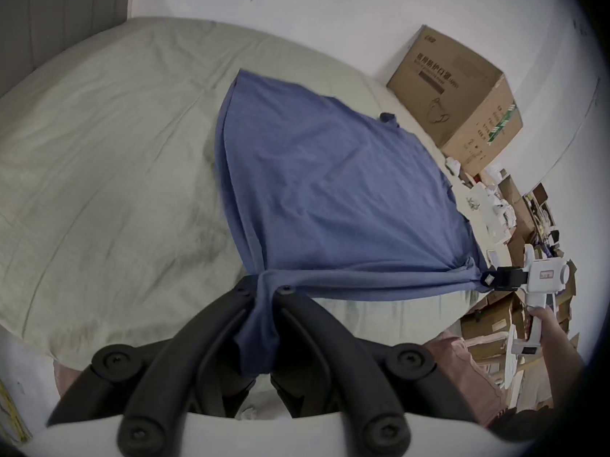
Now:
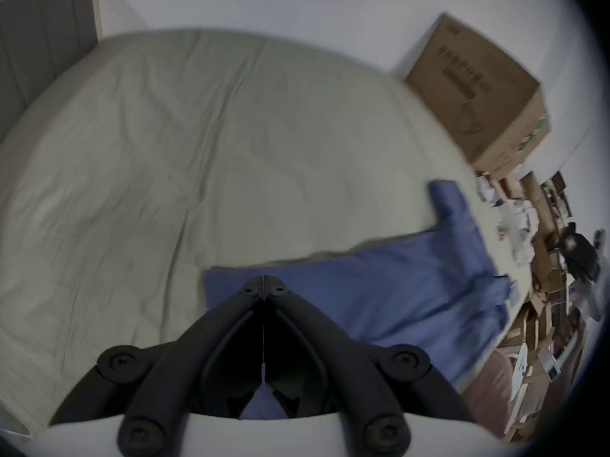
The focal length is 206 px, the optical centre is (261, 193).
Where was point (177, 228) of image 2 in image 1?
[196, 93]
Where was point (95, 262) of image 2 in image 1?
[131, 100]
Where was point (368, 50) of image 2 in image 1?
[353, 56]
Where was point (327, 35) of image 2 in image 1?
[318, 40]
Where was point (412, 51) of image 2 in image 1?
[392, 60]
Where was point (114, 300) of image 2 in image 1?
[139, 115]
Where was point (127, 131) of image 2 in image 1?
[165, 57]
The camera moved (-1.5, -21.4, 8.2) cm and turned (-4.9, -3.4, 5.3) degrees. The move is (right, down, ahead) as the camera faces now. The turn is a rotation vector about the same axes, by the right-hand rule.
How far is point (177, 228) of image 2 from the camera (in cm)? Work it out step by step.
Same point in image 1: (196, 93)
Lens distortion: too large to triangulate
Depth by eye: about 20.6 cm
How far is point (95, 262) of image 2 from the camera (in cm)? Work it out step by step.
Same point in image 1: (131, 100)
Lens distortion: too large to triangulate
Depth by eye: about 16.4 cm
